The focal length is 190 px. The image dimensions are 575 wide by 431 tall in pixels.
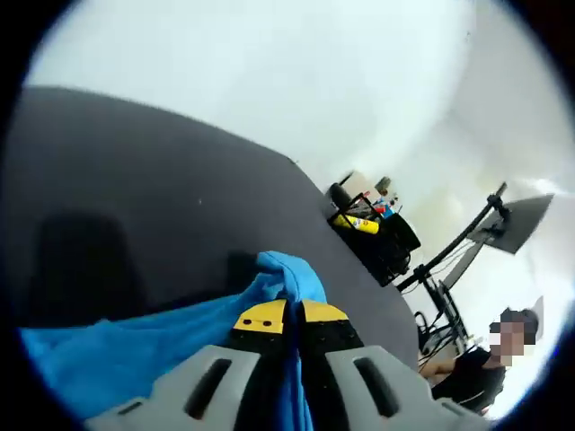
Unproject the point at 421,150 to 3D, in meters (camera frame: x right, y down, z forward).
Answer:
(1.501, -0.770, 1.731)

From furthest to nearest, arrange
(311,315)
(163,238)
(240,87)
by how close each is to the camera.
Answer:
(240,87) → (163,238) → (311,315)

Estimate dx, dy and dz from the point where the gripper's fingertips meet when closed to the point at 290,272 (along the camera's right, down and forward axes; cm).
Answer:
(0.2, -1.3, 0.2)

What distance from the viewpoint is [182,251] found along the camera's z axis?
130 mm

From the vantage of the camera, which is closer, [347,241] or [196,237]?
[196,237]

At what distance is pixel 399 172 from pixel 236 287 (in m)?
2.212

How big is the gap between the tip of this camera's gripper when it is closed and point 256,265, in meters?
0.065

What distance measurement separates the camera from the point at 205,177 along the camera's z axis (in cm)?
21.9

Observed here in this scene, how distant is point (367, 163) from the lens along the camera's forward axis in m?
1.158

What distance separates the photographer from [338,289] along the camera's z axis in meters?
0.257

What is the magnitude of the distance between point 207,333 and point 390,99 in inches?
37.75

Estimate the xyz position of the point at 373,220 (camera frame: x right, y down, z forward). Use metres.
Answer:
(0.204, 0.009, 0.447)

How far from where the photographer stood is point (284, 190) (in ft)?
1.244

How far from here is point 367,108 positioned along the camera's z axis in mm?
626

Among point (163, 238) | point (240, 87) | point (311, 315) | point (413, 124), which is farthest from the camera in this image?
point (413, 124)

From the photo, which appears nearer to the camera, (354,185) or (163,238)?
(163,238)

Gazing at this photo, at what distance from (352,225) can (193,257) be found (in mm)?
370

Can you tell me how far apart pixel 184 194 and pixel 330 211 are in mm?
410

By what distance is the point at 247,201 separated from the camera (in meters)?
0.254

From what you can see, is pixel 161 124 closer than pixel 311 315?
No

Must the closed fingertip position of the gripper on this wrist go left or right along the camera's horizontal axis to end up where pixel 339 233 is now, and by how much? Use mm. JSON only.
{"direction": "right", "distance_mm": 114}

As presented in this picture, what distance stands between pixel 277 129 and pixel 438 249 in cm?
213.5

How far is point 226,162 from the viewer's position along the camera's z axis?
287 mm

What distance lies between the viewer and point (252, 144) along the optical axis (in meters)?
0.463

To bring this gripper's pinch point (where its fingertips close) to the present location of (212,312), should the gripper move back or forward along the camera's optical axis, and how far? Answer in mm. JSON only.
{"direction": "back", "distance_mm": 24}

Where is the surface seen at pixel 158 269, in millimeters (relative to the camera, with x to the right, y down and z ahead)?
(-92, 36, 104)

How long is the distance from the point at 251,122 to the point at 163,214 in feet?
1.197
